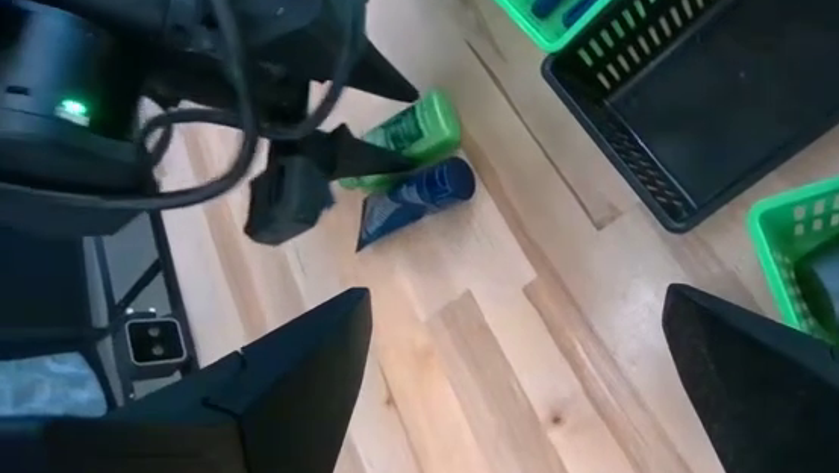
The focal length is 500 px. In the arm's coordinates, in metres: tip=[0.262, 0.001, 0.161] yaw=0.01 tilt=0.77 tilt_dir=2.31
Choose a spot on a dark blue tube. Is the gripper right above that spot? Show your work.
Dark blue tube: pixel (435, 188)
Where the gripper would land: (682, 319)
Error right in the picture ≈ -0.131 m
Error up in the picture ≈ 0.078 m
Picture right, in the arm's axes = (cos(yaw), sin(yaw)) = (cos(0.01), sin(0.01)) = (1.000, 0.010)
Picture up, in the arm's axes = (-sin(yaw), cos(yaw)) = (-0.010, 1.000)
Move = error right × picture right + error up × picture up = -0.131 × (1.000, 0.010) + 0.078 × (-0.010, 1.000) = (-0.132, 0.077) m
New position = tip + move = (0.262, 0.001) + (-0.132, 0.077) = (0.130, 0.078) m
Length of the move = √((-0.132)² + 0.077²) = 0.153 m
Lined up (within 0.02 m)? 0.153 ≥ 0.02, so no
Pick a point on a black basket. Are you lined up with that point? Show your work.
Black basket: pixel (738, 50)
Where the gripper would land: (682, 319)
Error right in the picture ≈ 0.037 m
Error up in the picture ≈ 0.137 m
Picture right, in the arm's axes = (cos(yaw), sin(yaw)) = (cos(0.01), sin(0.01)) = (1.000, 0.010)
Picture up, in the arm's axes = (-sin(yaw), cos(yaw)) = (-0.010, 1.000)
Move = error right × picture right + error up × picture up = 0.037 × (1.000, 0.010) + 0.137 × (-0.010, 1.000) = (0.036, 0.137) m
New position = tip + move = (0.262, 0.001) + (0.036, 0.137) = (0.298, 0.138) m
Length of the move = √(0.036² + 0.137²) = 0.142 m
Lined up (within 0.02 m)? 0.142 ≥ 0.02, so no
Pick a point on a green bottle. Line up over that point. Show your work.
Green bottle: pixel (418, 134)
Where the gripper would land: (682, 319)
Error right in the picture ≈ -0.148 m
Error up in the picture ≈ 0.117 m
Picture right, in the arm's axes = (cos(yaw), sin(yaw)) = (cos(0.01), sin(0.01)) = (1.000, 0.010)
Picture up, in the arm's axes = (-sin(yaw), cos(yaw)) = (-0.010, 1.000)
Move = error right × picture right + error up × picture up = -0.148 × (1.000, 0.010) + 0.117 × (-0.010, 1.000) = (-0.149, 0.116) m
New position = tip + move = (0.262, 0.001) + (-0.149, 0.116) = (0.113, 0.117) m
Length of the move = √((-0.149)² + 0.116²) = 0.189 m
Already lined up (within 0.02 m)? 0.189 ≥ 0.02, so no
